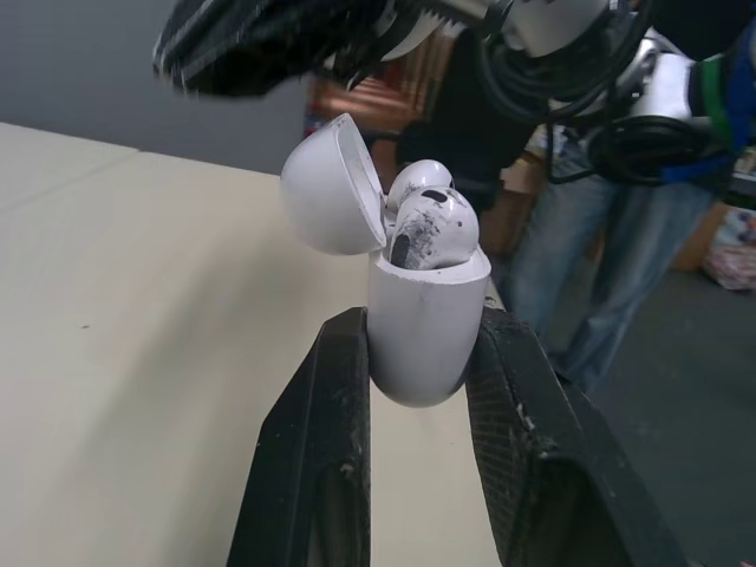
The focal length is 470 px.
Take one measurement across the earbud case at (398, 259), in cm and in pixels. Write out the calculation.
Physical size: about 4.9 cm
Opposite edges: (328, 124), (462, 381)
Apparent size = sqrt((462 - 328)^2 + (381 - 124)^2) = 290 px
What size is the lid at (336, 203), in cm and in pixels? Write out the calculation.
Physical size: about 2.0 cm
Opposite edges: (311, 136), (355, 254)
Apparent size = sqrt((355 - 311)^2 + (254 - 136)^2) = 126 px
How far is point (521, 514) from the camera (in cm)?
6.3
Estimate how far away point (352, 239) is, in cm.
7.1
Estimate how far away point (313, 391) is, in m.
0.07
